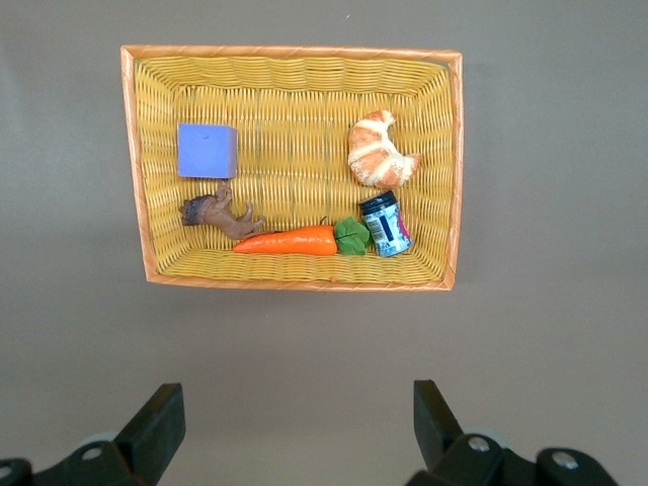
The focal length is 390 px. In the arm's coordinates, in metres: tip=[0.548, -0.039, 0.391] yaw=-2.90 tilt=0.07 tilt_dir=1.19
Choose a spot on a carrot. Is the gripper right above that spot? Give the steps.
Carrot: at (309, 240)
Where the gripper would land: (326, 243)
Offset right in the picture ~ -0.023 m
Offset up in the picture ~ 0.004 m
Picture right, in the arm's axes = (cos(yaw), sin(yaw)) = (cos(-2.90), sin(-2.90)) = (-0.971, -0.239)
Picture up, in the arm's axes = (-sin(yaw), cos(yaw)) = (0.239, -0.971)
Move = offset right * picture right + offset up * picture up = -0.023 * (-0.971, -0.239) + 0.004 * (0.239, -0.971) = (0.023, 0.002) m
New position = tip + move = (0.548, -0.039) + (0.023, 0.002) = (0.571, -0.037) m
Length of the move = sqrt(0.023**2 + 0.002**2) = 0.023 m
Lined up (within 0.02 m)? 0.023 >= 0.02, so no
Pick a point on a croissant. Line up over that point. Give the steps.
Croissant: at (377, 164)
Where the gripper would land: (326, 243)
Offset right in the picture ~ 0.063 m
Offset up in the picture ~ 0.100 m
Picture right, in the arm's axes = (cos(yaw), sin(yaw)) = (cos(-2.90), sin(-2.90)) = (-0.971, -0.239)
Picture up, in the arm's axes = (-sin(yaw), cos(yaw)) = (0.239, -0.971)
Move = offset right * picture right + offset up * picture up = 0.063 * (-0.971, -0.239) + 0.100 * (0.239, -0.971) = (-0.037, -0.112) m
New position = tip + move = (0.548, -0.039) + (-0.037, -0.112) = (0.511, -0.151) m
Length of the move = sqrt((-0.037)**2 + (-0.112)**2) = 0.118 m
Lined up before the move (within 0.02 m)? 0.118 >= 0.02, so no
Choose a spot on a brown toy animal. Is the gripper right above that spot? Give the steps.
Brown toy animal: at (206, 210)
Where the gripper would land: (326, 243)
Offset right in the picture ~ -0.157 m
Offset up in the picture ~ 0.045 m
Picture right, in the arm's axes = (cos(yaw), sin(yaw)) = (cos(-2.90), sin(-2.90)) = (-0.971, -0.239)
Picture up, in the arm's axes = (-sin(yaw), cos(yaw)) = (0.239, -0.971)
Move = offset right * picture right + offset up * picture up = -0.157 * (-0.971, -0.239) + 0.045 * (0.239, -0.971) = (0.163, -0.006) m
New position = tip + move = (0.548, -0.039) + (0.163, -0.006) = (0.711, -0.045) m
Length of the move = sqrt(0.163**2 + (-0.006)**2) = 0.163 m
Lined up (within 0.02 m)? 0.163 >= 0.02, so no
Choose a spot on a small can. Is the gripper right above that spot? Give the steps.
Small can: at (381, 212)
Where the gripper would land: (326, 243)
Offset right in the picture ~ 0.069 m
Offset up in the picture ~ 0.041 m
Picture right, in the arm's axes = (cos(yaw), sin(yaw)) = (cos(-2.90), sin(-2.90)) = (-0.971, -0.239)
Picture up, in the arm's axes = (-sin(yaw), cos(yaw)) = (0.239, -0.971)
Move = offset right * picture right + offset up * picture up = 0.069 * (-0.971, -0.239) + 0.041 * (0.239, -0.971) = (-0.057, -0.056) m
New position = tip + move = (0.548, -0.039) + (-0.057, -0.056) = (0.491, -0.095) m
Length of the move = sqrt((-0.057)**2 + (-0.056)**2) = 0.080 m
Lined up (within 0.02 m)? 0.080 >= 0.02, so no
